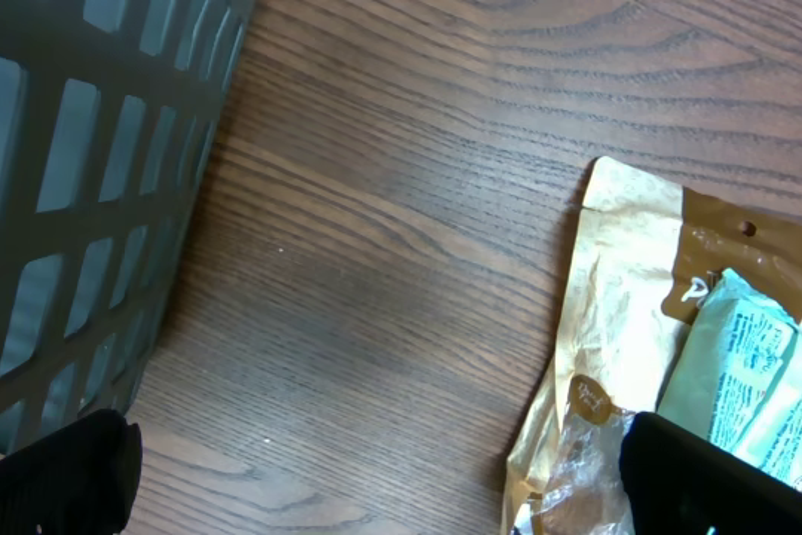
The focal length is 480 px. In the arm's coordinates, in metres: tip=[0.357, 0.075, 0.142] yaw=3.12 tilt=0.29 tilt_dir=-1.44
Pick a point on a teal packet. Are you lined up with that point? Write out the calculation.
Teal packet: at (750, 387)
Going straight down, the gripper lands at: (375, 286)
Error right in the picture ≈ 0.153 m
Error up in the picture ≈ -0.029 m
Picture right, in the arm's axes = (cos(yaw), sin(yaw)) = (cos(3.12), sin(3.12)) = (-1.000, 0.022)
Picture up, in the arm's axes = (-sin(yaw), cos(yaw)) = (-0.022, -1.000)
Move = error right * picture right + error up * picture up = 0.153 * (-1.000, 0.022) + (-0.029) * (-0.022, -1.000) = (-0.152, 0.032) m
New position = tip + move = (0.357, 0.075) + (-0.152, 0.032) = (0.205, 0.107) m
Distance to move = sqrt((-0.152)^2 + 0.032^2) = 0.155 m
Lined up (within 0.02 m)? 0.155 >= 0.02, so no
